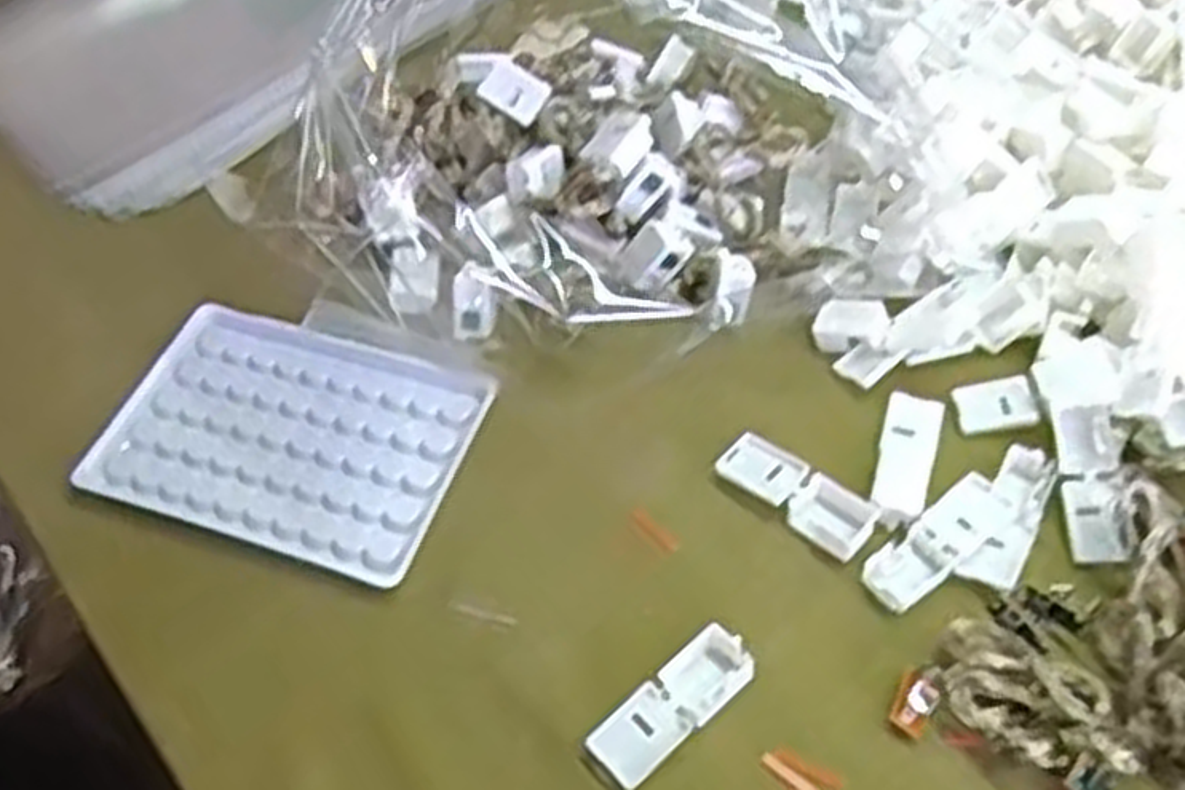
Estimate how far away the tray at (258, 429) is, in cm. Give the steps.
Edge pixels: (137, 386), (448, 489)
Actual span ≈ 12.1 cm
Span in the image = √((448 - 137)² + (489 - 386)²) = 328 px
Focal length ≈ 1230 px
Distance = focal length × actual span / span in the image = 1230 × 12.1 / 328 = 45.4 cm
